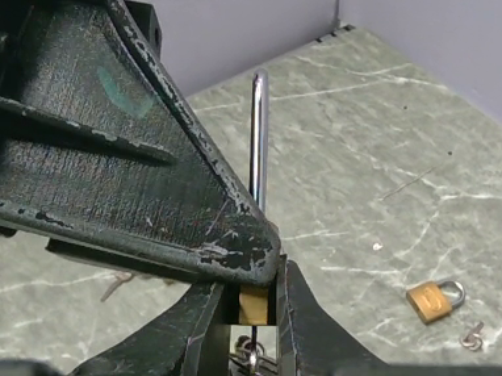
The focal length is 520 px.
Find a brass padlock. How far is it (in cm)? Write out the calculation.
Location: (427, 299)
Edges: (430, 282), (446, 315)
Apparent size = √((446 - 430)² + (315 - 282)²) = 37 px
True size ≈ 3.6 cm
Depth = focal length · true size / apparent size = 520 · 3.6 / 37 = 50.6 cm
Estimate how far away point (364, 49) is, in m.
0.79
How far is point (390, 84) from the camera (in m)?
0.74
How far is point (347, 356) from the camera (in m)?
0.08
